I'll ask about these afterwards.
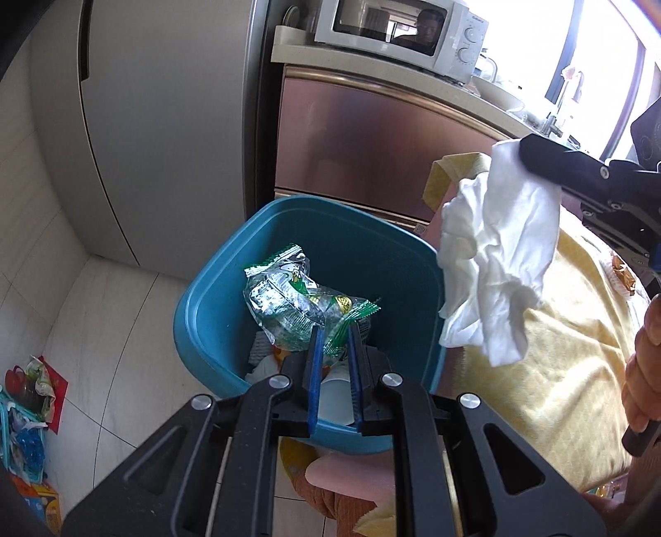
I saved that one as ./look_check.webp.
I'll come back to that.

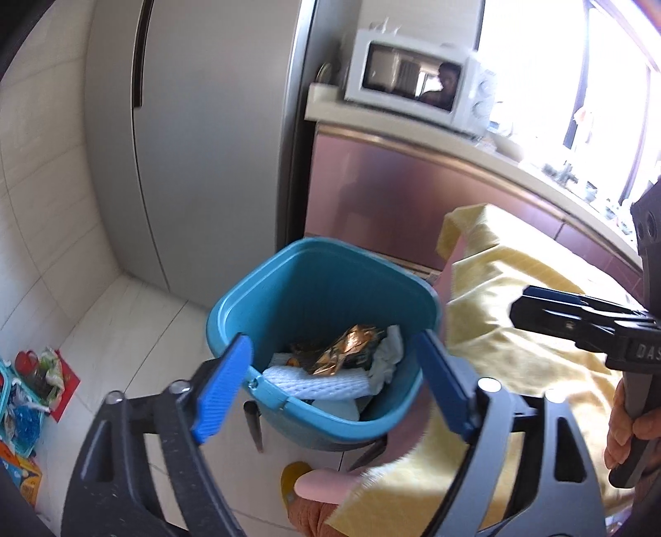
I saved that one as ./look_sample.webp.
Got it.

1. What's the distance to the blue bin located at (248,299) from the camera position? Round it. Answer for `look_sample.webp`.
Close to 25 centimeters.
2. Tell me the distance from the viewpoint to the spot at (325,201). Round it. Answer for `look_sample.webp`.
Maybe 64 centimeters.
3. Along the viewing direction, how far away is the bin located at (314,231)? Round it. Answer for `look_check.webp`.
Roughly 26 centimeters from the viewpoint.
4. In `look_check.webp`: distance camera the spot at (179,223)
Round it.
That's 61 centimeters.
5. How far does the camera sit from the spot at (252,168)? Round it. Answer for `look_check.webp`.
Its depth is about 54 centimeters.
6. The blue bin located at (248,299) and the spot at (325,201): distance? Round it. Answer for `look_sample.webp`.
approx 45 centimeters
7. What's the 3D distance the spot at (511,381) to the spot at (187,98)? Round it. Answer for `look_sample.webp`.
Close to 73 centimeters.
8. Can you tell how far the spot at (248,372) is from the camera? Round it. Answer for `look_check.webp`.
I'd estimate 30 centimeters.
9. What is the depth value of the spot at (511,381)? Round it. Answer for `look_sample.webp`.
It's 13 centimeters away.
